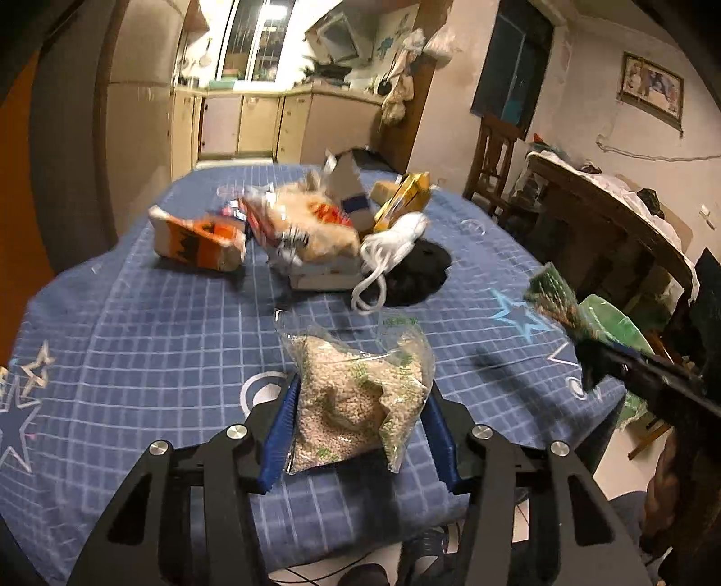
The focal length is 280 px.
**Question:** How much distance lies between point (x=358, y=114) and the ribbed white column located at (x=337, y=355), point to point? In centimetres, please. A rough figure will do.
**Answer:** No ribbed white column in this image.

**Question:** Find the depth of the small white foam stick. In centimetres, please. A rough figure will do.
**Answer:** Not in this picture.

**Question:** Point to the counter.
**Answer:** (x=135, y=325)

